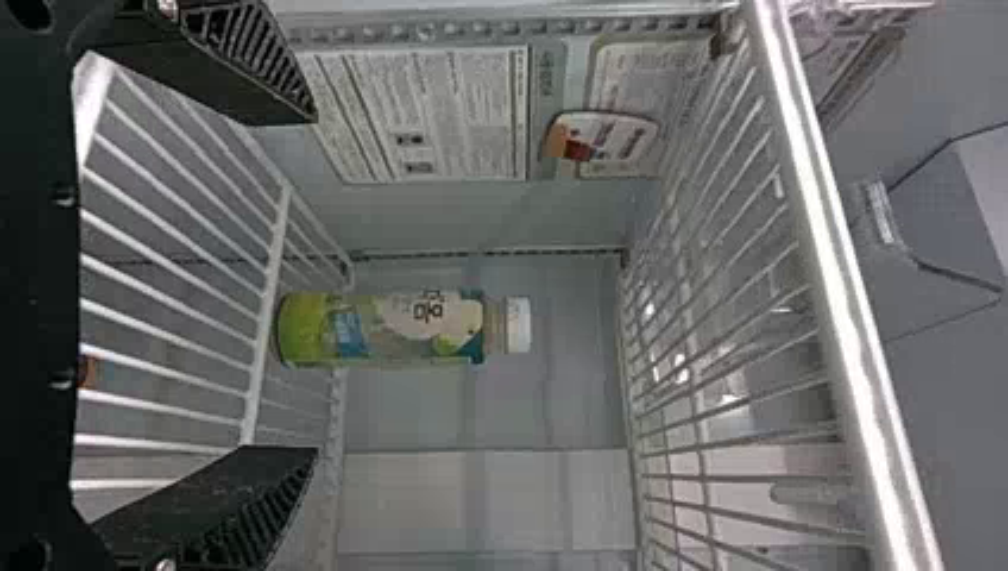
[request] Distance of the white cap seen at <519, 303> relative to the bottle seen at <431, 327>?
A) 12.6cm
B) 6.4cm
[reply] B
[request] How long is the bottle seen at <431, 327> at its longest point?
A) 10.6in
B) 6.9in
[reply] B
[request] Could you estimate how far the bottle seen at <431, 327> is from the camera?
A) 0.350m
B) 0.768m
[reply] A
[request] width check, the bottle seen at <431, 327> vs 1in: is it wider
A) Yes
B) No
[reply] A
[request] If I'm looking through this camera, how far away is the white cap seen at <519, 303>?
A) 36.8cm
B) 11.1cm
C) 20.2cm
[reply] A
